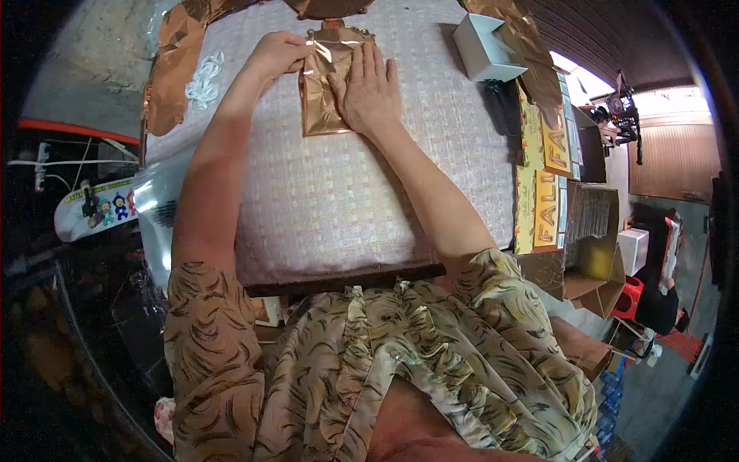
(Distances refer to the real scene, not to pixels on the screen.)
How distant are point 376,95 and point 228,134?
21.4 centimetres

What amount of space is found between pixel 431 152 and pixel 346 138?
0.454 ft

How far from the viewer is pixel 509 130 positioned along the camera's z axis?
1.163 feet

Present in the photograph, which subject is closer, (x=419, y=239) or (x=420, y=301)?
(x=420, y=301)

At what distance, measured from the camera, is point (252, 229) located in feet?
1.15

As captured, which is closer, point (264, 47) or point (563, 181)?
point (264, 47)

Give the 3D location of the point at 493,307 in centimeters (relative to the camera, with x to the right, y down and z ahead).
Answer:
(14.5, 8.6, 22.7)

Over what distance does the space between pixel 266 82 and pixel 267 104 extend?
0.275 ft

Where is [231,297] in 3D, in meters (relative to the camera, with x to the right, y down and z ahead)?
(-0.135, 0.068, 0.208)

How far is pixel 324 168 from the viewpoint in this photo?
35.4 cm

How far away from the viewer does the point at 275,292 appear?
35.4 cm

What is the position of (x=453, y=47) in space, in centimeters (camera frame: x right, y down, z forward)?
(17.1, -35.2, 33.1)

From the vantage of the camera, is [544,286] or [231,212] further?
[544,286]

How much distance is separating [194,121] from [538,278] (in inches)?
46.24

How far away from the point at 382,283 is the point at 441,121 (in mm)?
281

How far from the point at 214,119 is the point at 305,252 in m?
0.23

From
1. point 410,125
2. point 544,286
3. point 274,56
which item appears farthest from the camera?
point 544,286

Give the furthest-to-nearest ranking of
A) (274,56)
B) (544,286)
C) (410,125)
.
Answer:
(544,286)
(410,125)
(274,56)

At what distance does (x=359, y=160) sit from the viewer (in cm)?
35.4

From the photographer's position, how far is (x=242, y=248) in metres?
0.35

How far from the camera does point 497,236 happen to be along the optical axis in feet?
1.24

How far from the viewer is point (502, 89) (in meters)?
0.34

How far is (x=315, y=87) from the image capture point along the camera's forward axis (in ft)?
1.07
